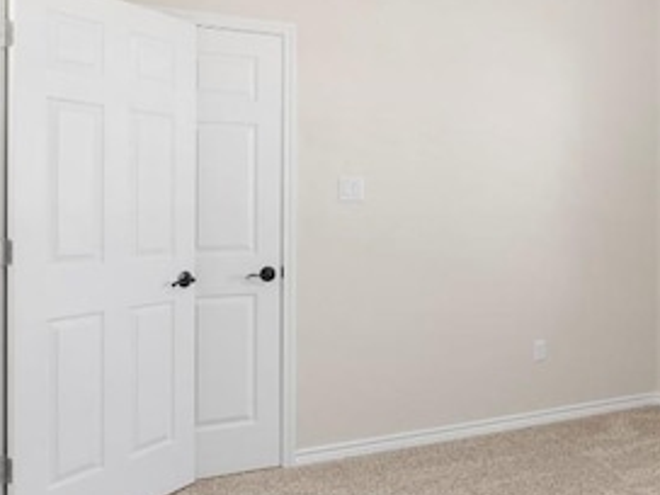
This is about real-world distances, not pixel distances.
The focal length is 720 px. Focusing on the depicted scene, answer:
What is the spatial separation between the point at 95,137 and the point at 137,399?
3.40ft

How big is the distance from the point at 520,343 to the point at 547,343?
174 mm

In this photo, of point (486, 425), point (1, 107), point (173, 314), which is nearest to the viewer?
point (1, 107)

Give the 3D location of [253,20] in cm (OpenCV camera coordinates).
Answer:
(-32, -104, 345)

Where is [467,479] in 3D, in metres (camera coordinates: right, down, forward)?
(0.63, 1.05, 3.23)

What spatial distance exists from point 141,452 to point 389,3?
2.34 meters

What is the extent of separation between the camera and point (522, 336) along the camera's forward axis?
3.91 meters

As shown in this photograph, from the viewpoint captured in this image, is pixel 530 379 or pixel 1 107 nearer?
pixel 1 107

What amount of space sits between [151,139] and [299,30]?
0.91 metres

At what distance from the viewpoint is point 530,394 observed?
3.93 meters

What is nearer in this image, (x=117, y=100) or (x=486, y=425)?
(x=117, y=100)

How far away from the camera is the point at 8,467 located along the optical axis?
2788 millimetres

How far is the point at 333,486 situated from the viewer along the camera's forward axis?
327 cm

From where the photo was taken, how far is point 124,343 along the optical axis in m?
3.08

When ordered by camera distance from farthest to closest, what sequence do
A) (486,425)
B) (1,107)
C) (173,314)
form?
(486,425) → (173,314) → (1,107)

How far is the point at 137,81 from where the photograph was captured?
121 inches

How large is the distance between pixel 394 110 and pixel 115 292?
1552 mm

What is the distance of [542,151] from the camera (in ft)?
12.8

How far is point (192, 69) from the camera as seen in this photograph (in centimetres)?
328

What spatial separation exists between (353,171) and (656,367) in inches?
87.9

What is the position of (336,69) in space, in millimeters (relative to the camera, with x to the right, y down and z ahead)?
(54, -868, 3569)

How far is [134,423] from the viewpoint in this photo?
3.13 meters
